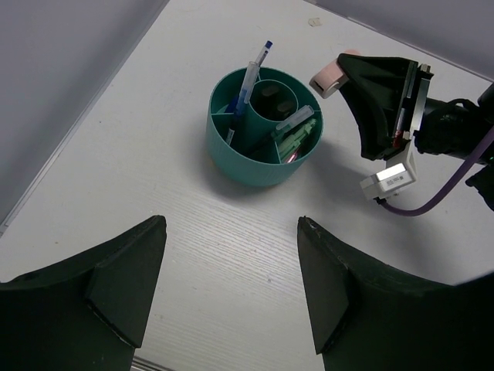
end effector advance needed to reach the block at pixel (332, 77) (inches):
9.6
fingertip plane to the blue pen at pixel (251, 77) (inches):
8.6
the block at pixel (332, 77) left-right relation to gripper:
right
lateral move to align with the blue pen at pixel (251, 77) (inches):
0.6 to the right
